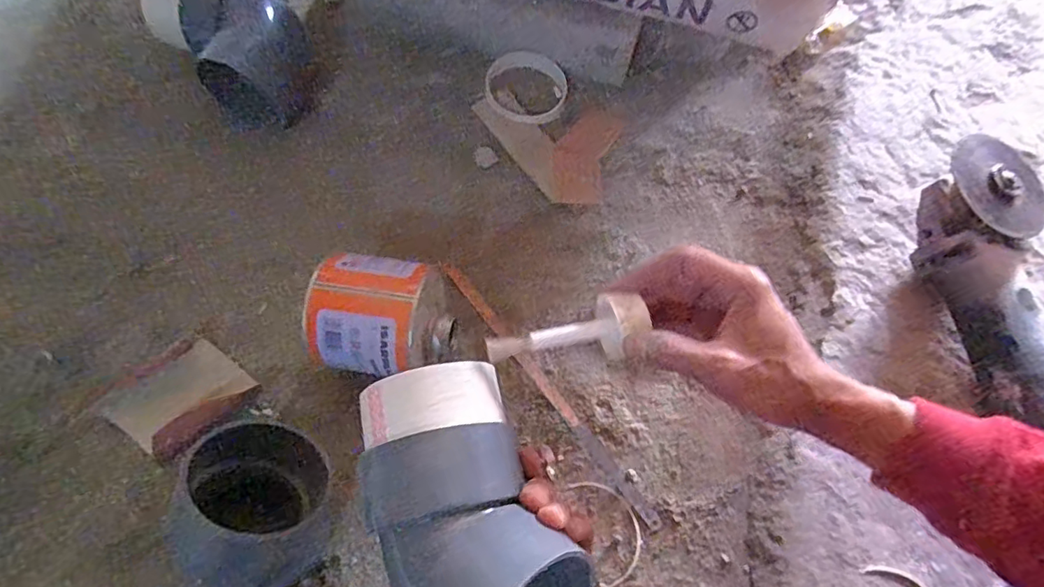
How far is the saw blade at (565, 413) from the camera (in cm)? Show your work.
Edge pixels: (447, 262), (658, 530)
True size ≈ 31.0 cm
Apparent size = sqrt((658 - 447)^2 + (530 - 262)^2) = 341 px
Focal length ≈ 560 px
Distance from the camera = focal length * true size / apparent size = 560 * 31.0 / 341 = 50.9 cm
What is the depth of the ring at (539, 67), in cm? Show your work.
Edge pixels: (484, 88), (568, 88)
True size ≈ 9.3 cm
Apparent size = 568 - 484 = 84 px
Distance from the camera = focal length * true size / apparent size = 560 * 9.3 / 84 = 62.0 cm
